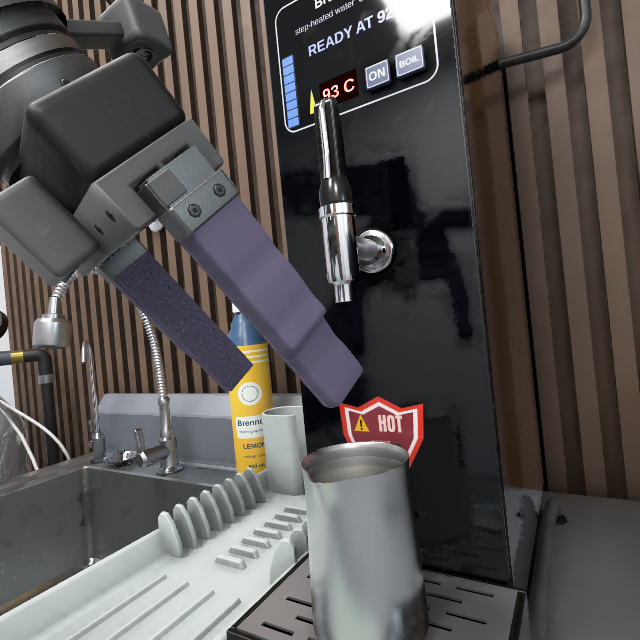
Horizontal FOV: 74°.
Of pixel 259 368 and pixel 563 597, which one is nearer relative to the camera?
pixel 563 597

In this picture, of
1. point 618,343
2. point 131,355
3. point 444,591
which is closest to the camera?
point 444,591

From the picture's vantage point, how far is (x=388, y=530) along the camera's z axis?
239 millimetres

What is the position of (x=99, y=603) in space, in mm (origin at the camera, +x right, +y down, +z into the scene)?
(-193, 248, 373)

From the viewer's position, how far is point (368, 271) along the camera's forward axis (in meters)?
0.329

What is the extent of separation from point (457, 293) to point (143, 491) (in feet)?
2.418

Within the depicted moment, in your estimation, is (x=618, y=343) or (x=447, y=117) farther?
(x=618, y=343)

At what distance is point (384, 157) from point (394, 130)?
0.020 m

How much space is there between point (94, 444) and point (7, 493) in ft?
0.556

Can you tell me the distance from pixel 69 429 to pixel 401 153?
3.806 ft

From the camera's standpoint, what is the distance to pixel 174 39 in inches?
34.91

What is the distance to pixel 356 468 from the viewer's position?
302 millimetres

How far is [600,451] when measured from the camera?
1.719 feet

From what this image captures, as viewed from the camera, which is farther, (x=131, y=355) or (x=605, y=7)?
(x=131, y=355)

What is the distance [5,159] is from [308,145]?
0.243 m

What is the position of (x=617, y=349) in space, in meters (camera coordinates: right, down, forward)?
(0.356, 0.035, 0.511)

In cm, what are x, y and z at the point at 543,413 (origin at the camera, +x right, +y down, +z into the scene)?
(29.0, 12.1, 55.4)

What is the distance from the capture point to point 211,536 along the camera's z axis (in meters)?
0.471

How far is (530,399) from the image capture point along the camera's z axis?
0.499m

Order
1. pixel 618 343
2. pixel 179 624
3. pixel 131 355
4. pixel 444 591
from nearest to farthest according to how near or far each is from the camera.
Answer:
pixel 444 591 → pixel 179 624 → pixel 618 343 → pixel 131 355

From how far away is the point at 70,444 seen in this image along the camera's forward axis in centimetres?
112.6

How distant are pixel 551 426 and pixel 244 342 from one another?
445mm

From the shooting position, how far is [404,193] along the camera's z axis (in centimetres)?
31.8
